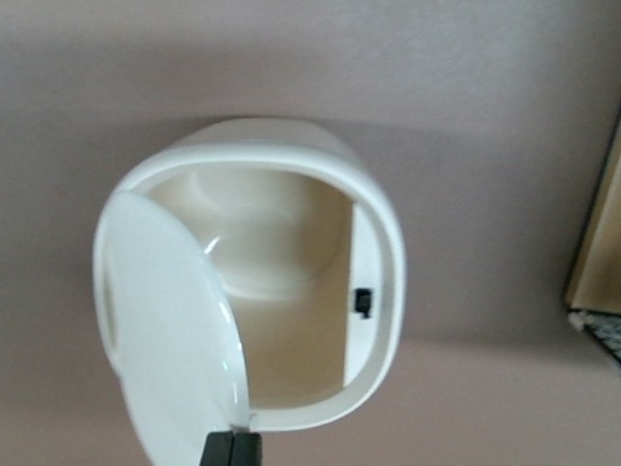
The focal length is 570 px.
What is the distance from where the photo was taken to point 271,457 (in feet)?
1.398

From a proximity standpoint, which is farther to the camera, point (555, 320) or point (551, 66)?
point (555, 320)

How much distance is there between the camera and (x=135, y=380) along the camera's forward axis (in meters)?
0.231

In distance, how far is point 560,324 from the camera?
38.9 centimetres

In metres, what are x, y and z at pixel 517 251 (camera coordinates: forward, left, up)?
(0.372, -0.133, -0.012)

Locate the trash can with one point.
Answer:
[283, 182]

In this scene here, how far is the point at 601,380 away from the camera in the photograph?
404 millimetres

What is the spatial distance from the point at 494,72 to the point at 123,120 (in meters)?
0.222

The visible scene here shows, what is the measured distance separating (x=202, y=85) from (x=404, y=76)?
0.119 metres

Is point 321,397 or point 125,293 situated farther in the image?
point 321,397

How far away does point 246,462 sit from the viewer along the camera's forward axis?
129 mm

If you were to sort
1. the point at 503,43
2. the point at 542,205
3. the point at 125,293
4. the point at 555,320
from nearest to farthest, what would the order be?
the point at 125,293
the point at 503,43
the point at 542,205
the point at 555,320

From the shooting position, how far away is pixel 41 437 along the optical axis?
420 mm

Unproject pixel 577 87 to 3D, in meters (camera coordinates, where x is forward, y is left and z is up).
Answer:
(0.339, -0.154, 0.084)

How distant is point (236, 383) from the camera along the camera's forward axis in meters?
0.175

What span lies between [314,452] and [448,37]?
30.3 cm

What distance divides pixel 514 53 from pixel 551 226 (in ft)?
0.361

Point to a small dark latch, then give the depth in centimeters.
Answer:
[363, 302], 24.1 centimeters

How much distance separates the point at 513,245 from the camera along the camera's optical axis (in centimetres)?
37.0
